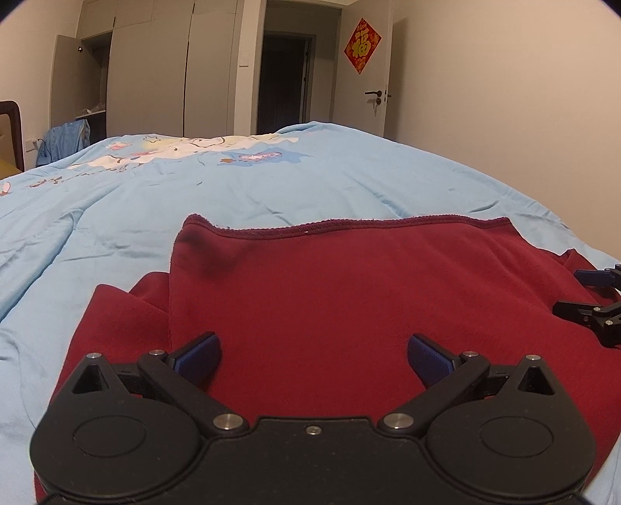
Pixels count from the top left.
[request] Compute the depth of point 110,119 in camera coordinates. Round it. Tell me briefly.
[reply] The depth of point 110,119 is 196 cm.
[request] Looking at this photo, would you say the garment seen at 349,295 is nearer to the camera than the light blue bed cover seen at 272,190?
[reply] yes
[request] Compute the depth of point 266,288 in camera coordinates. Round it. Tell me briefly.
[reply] Judging by eye, point 266,288 is 19 cm from the camera.
